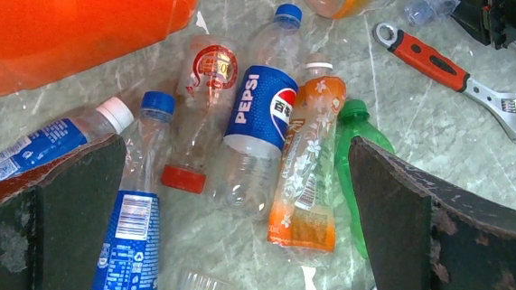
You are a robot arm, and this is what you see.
If one sentence says the green bottle at column 354, row 126 is not left of centre and another says the green bottle at column 354, row 126 is not right of centre, which sentence is wrong, the first or the second?
The second.

Which way should the green bottle at column 354, row 126 slide to get closer to the centre of the photo, left or right?
Left.

